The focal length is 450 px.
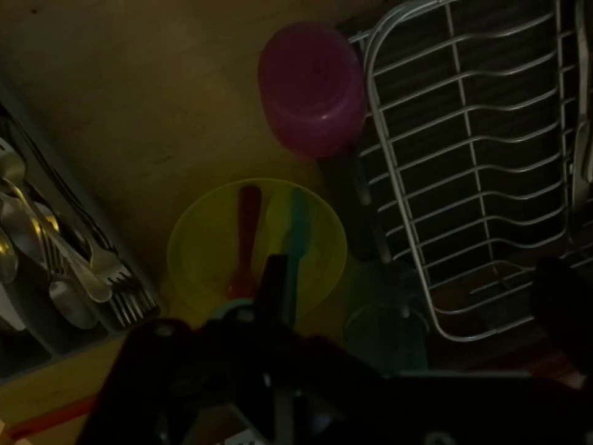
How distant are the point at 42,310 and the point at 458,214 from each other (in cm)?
42.7

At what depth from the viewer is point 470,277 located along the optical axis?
489 millimetres

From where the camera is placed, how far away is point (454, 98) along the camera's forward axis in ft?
1.258

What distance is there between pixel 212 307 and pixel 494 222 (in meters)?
0.316

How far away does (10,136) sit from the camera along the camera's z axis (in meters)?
0.368

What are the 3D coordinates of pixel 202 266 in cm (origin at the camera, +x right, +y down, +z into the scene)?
(-10.0, 4.6, 48.8)

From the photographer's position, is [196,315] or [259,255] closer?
[259,255]

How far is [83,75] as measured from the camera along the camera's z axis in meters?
0.383

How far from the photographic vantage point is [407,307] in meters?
0.392

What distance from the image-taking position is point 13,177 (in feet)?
1.249

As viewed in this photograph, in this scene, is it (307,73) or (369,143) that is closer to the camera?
(307,73)

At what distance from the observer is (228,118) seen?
0.415 m

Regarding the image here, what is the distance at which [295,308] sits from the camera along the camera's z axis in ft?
1.649

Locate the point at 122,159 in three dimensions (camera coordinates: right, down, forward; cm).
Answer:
(-15.8, -5.8, 42.3)

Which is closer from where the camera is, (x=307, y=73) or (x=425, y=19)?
(x=307, y=73)

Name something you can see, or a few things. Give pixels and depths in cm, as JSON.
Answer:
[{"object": "pink cup", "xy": [314, 89], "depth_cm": 25.7}, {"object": "yellow bowl", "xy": [202, 241], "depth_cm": 47.4}, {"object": "cutlery tray", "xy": [52, 163], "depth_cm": 38.0}]

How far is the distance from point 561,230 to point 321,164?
0.845 ft

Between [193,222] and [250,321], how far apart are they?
356 mm
